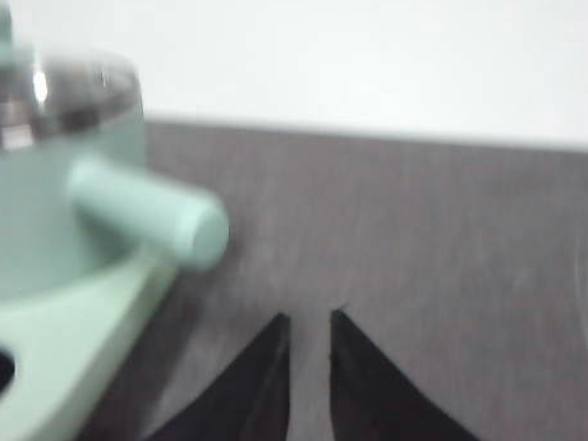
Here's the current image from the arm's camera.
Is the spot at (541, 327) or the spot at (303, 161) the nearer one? The spot at (541, 327)
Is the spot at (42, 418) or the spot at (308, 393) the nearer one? The spot at (42, 418)
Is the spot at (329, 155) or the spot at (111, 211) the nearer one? The spot at (111, 211)
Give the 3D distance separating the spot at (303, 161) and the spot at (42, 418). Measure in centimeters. 45.2 centimetres
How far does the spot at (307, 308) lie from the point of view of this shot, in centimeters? 40.1 centimetres
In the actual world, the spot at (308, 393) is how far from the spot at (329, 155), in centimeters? 38.4 centimetres
